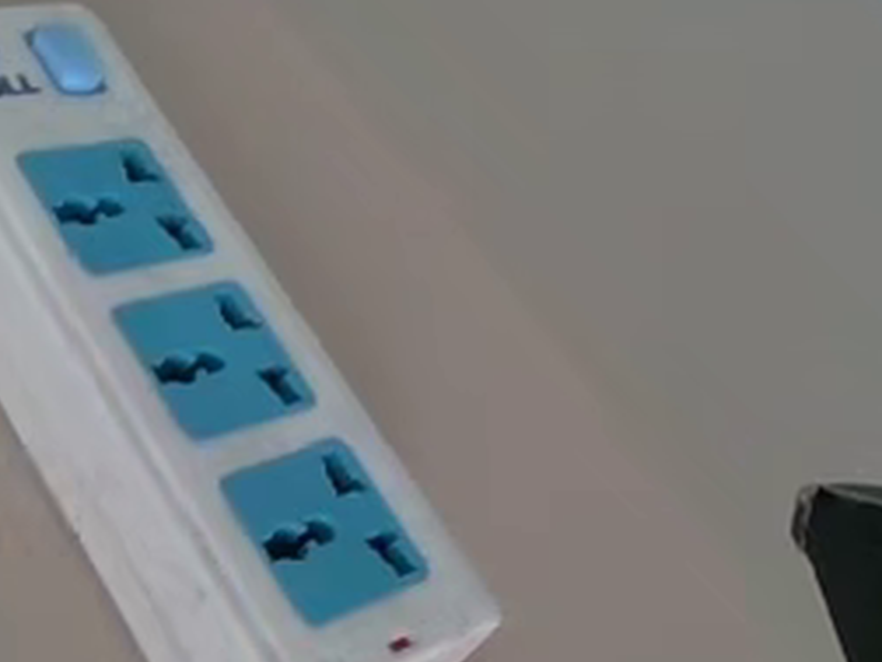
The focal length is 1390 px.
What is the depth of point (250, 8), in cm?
45.4
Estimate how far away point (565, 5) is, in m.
0.56
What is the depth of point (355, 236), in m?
0.41
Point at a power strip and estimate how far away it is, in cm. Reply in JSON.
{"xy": [292, 590], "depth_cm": 27.5}
